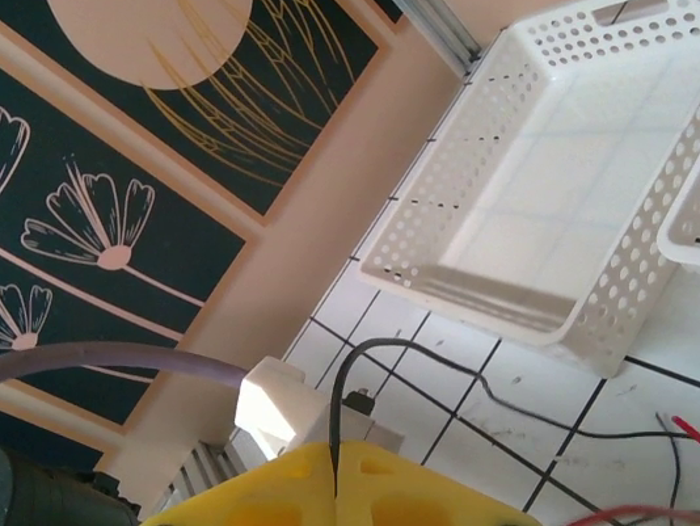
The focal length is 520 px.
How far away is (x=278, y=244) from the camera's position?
2.469 feet

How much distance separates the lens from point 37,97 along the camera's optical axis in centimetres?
58.1

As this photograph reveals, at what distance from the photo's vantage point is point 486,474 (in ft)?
1.29

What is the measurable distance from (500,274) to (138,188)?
0.45 m

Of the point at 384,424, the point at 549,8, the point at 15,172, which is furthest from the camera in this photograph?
the point at 15,172

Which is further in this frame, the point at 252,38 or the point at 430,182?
the point at 252,38

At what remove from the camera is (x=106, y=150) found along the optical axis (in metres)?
0.63

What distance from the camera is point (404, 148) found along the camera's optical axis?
32.39 inches

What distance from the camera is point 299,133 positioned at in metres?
0.74

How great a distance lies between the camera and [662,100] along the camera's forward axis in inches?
18.54

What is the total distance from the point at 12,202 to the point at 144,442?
362mm

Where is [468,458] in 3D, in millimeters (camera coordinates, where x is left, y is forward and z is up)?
(-94, 412, -156)

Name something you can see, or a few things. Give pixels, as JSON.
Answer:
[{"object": "single black cable", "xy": [359, 353]}]

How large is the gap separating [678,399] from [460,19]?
0.65 m

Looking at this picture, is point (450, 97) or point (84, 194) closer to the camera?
point (84, 194)

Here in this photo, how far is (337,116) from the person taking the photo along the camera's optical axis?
76.6cm

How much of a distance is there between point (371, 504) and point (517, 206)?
1.642ft

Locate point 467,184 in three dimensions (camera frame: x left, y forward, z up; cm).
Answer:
(-12.9, 58.0, 8.6)
